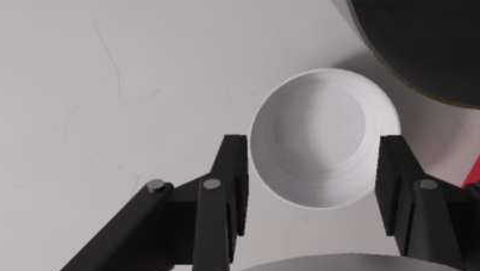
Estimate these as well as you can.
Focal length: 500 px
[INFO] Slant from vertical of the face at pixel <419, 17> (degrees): 2
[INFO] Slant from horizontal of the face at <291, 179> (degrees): 54
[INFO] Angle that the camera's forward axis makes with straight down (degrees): 23
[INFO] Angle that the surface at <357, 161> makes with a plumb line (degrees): 40
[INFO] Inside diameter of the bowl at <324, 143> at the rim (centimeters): 8
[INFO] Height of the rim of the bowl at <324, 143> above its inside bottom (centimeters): 2
